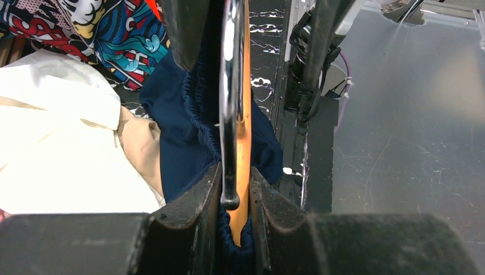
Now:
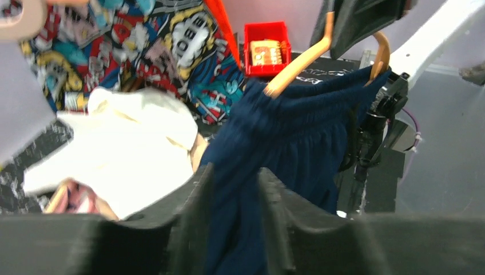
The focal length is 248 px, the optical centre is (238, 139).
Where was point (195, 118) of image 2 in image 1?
[113, 86]
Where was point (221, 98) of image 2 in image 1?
[141, 59]
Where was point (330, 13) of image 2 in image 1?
moved
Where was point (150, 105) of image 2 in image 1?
[47, 78]
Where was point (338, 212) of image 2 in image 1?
[284, 169]
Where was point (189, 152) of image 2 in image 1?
[115, 131]
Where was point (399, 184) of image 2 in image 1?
[335, 132]
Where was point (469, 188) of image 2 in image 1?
[389, 126]
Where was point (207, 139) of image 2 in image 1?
[134, 110]
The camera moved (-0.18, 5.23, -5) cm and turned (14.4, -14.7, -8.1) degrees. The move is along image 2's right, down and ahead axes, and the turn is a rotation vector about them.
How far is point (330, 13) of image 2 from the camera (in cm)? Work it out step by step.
Match in image 1: it moved, so can't triangulate
Estimated depth ≈ 18.7 cm
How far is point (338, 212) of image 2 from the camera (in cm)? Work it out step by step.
Match in image 1: (284, 169)
Lens distortion: small
Without the rotation = (284, 169) rotated by (-14.4, 14.7, 8.1) degrees = (351, 254)
Shift in y = 254 − 212 = 42 px
Pixels from centre = 254 − 139 = 115 px
Depth = (focal length × move down − pixels from centre × move ahead) ÷ shift = (248 × 5.23 − 115 × (-5)) ÷ 42 = (1297.04 − (-575)) ÷ 42 = 1872.04 ÷ 42 = 44.6 cm
